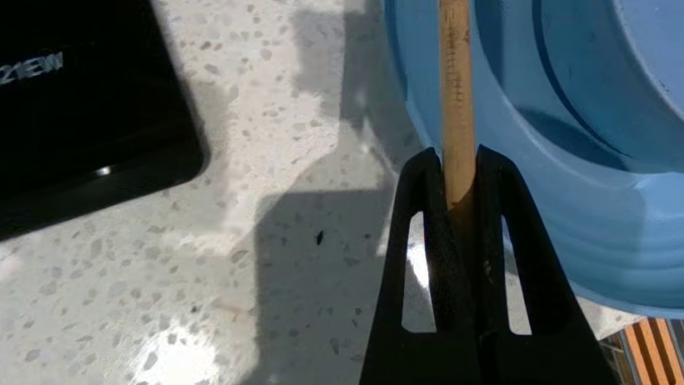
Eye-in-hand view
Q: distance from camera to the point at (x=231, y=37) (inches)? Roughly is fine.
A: Approx. 7 inches
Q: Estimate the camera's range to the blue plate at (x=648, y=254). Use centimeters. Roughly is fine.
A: Approx. 18 centimeters
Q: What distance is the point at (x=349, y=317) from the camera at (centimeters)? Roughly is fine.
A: Approx. 18 centimeters
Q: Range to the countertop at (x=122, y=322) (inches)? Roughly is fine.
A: Approx. 7 inches
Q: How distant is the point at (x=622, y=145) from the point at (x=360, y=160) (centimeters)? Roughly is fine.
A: Approx. 9 centimeters
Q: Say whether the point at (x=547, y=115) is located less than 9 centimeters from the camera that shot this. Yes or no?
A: No
